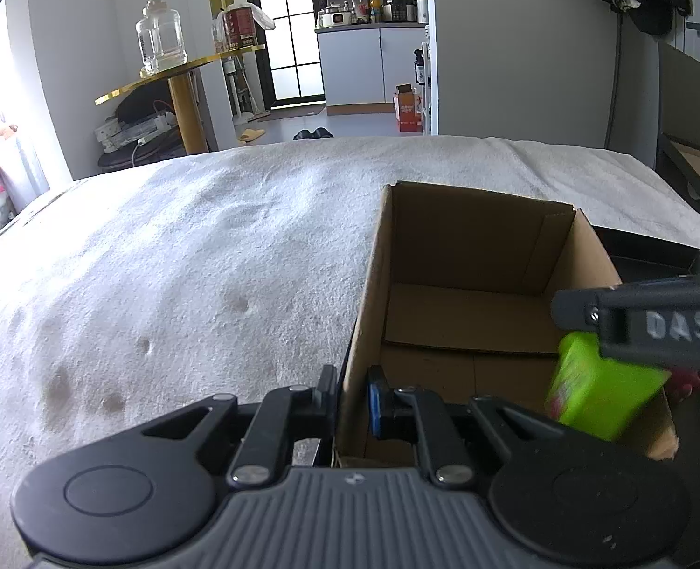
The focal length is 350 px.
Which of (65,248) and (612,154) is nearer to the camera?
(65,248)

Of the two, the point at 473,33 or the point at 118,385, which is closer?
the point at 118,385

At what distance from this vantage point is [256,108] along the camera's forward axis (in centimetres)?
289.2

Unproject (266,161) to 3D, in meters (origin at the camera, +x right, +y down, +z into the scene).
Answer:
(-0.162, -0.239, 0.627)

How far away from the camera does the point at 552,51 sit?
1.068 metres

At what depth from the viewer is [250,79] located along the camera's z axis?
273.6 centimetres

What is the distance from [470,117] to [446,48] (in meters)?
0.342

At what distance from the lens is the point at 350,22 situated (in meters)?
2.051

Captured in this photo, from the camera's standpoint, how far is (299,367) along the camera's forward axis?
0.245m

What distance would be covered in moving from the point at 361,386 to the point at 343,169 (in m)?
0.476

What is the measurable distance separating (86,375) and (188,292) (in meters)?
0.140

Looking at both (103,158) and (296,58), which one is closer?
(103,158)

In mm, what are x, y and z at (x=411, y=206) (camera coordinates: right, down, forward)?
(42, -53, 231)

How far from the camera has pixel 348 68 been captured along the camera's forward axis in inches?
90.30

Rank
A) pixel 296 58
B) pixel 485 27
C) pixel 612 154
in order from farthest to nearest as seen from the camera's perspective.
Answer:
pixel 296 58
pixel 485 27
pixel 612 154

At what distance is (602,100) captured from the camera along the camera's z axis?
1.143 meters

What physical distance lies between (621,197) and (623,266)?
0.738 feet

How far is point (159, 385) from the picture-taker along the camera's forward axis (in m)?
0.246

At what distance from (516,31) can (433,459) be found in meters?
1.649

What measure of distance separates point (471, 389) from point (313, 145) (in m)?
0.592

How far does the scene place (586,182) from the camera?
0.458m

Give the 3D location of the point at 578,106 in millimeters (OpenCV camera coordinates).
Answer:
(1073, -840, 1203)

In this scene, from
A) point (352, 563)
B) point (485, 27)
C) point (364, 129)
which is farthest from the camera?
point (364, 129)
